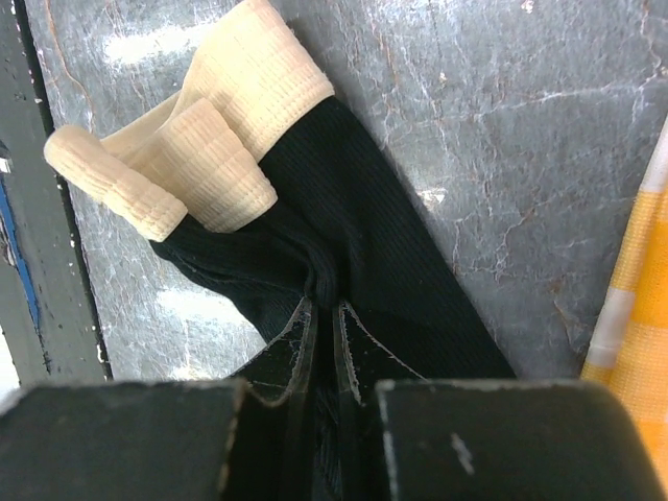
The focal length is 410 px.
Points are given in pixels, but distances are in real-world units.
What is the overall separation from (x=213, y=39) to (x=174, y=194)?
51 millimetres

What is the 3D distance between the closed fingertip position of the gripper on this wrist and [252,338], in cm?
5.3

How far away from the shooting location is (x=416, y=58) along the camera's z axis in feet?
0.388

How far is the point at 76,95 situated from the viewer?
19.2 cm

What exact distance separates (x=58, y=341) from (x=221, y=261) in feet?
0.682

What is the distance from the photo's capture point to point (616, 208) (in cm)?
10.6

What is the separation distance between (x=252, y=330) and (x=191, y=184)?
0.075 m

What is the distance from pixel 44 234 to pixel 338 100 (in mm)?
209

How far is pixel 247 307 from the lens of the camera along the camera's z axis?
0.157 m

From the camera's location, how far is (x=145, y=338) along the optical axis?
225 millimetres

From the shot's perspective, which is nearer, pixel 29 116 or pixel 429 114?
pixel 429 114

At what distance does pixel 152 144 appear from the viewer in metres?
0.134

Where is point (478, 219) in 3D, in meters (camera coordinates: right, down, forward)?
(0.044, -0.010, 0.123)

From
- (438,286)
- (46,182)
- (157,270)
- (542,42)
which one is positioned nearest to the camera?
(542,42)

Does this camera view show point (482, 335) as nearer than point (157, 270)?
Yes

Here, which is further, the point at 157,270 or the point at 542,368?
the point at 157,270

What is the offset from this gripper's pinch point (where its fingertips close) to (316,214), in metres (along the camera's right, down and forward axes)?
(-0.003, -0.033, -0.018)

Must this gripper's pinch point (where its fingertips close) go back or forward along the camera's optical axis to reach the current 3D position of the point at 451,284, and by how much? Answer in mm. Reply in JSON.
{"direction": "back", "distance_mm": 22}

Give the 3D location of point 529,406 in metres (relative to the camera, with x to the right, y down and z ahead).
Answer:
(0.016, 0.013, 0.033)

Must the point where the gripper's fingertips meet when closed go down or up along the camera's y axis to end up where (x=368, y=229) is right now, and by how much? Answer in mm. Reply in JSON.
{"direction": "up", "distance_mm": 28}

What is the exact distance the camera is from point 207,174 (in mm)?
134

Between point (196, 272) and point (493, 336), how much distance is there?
0.341 ft

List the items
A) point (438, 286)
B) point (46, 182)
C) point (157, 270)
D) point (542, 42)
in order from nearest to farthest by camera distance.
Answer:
1. point (542, 42)
2. point (438, 286)
3. point (157, 270)
4. point (46, 182)

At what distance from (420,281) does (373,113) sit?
55 mm

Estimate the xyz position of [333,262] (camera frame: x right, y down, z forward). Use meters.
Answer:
(0.000, 0.003, 0.132)

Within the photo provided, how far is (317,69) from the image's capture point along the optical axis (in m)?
0.126

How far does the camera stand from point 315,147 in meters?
0.126
